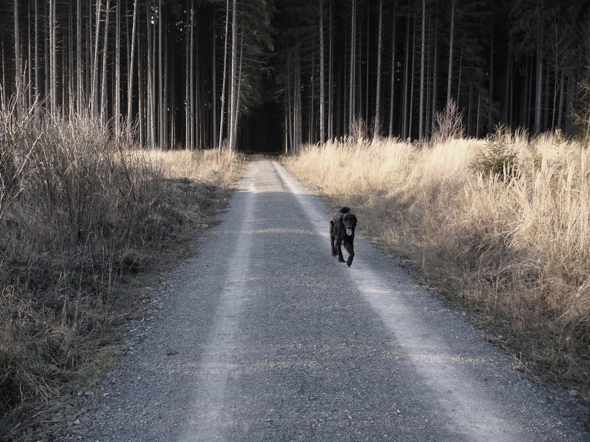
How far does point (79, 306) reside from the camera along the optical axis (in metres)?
4.11

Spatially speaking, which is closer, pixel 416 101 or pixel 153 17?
pixel 153 17

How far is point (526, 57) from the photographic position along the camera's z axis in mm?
32844

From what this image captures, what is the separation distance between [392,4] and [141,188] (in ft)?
105

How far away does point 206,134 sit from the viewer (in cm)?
4238

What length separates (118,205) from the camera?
7.31 metres

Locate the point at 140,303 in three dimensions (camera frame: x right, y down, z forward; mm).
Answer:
(-1933, 1035, 4836)

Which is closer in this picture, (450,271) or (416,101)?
(450,271)

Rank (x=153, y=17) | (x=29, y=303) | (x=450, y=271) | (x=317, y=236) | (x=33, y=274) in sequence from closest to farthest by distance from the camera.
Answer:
(x=29, y=303)
(x=33, y=274)
(x=450, y=271)
(x=317, y=236)
(x=153, y=17)

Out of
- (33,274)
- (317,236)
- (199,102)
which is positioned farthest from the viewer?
(199,102)

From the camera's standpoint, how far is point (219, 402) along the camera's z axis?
2.92 metres

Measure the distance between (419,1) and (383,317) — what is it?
99.8ft

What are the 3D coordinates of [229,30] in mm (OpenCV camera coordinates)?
(-4816, -13930, 28359)

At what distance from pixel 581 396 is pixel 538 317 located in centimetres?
137

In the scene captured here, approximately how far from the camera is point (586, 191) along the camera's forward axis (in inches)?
210

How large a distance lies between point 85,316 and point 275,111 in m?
63.3

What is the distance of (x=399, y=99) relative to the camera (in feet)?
134

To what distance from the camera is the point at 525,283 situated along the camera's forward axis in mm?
4965

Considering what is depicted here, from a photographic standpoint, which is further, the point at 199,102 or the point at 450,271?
the point at 199,102

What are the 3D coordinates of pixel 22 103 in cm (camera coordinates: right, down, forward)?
(-394, -170, 560)

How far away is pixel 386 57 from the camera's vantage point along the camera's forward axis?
37219 millimetres

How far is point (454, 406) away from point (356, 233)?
6.10 metres

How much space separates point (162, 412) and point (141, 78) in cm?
3166
